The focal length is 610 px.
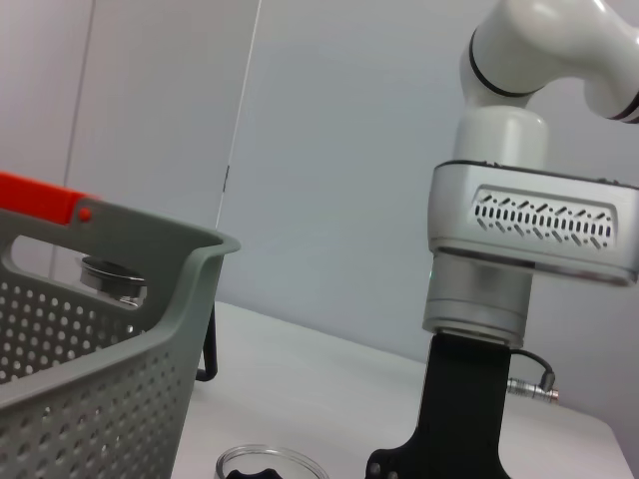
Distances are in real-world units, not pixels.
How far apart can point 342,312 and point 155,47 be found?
0.426 meters

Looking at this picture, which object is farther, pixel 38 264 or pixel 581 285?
pixel 581 285

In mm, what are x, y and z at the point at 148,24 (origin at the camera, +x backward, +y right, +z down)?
(-645, -173, -231)

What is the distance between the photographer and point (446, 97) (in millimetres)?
807

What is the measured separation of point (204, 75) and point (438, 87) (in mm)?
307

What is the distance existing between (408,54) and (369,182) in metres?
0.177

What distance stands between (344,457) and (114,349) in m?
0.323

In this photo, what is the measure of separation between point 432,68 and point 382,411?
453 mm

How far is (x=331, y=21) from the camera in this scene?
0.839 m

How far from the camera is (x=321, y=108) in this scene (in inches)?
33.52

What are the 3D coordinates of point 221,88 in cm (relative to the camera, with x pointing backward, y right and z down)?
(-83.1, -12.5, -21.2)

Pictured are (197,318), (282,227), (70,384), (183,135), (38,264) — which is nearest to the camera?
(70,384)

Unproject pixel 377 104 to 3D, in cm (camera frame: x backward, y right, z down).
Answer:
(-83.1, 8.8, -19.0)

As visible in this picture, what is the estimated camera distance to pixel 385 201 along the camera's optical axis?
2.740 feet

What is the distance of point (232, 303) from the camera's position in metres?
0.910

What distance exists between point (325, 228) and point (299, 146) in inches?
4.84

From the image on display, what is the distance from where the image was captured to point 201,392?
58.1cm

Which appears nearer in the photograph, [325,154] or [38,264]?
[38,264]

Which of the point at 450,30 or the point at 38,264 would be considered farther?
the point at 450,30

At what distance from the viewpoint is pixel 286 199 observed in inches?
34.45

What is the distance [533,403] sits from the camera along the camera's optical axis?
2.510ft

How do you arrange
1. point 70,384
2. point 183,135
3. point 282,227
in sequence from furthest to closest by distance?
point 282,227 → point 183,135 → point 70,384

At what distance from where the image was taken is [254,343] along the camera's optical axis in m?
0.754
